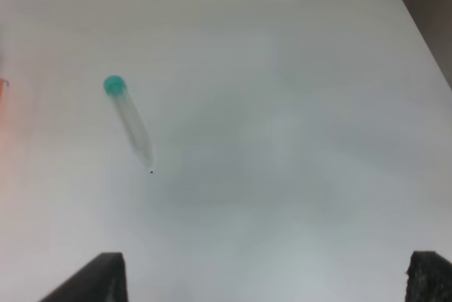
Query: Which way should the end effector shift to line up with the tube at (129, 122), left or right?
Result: Looks like left.
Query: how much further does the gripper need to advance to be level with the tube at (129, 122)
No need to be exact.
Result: The tube at (129, 122): 37 cm.
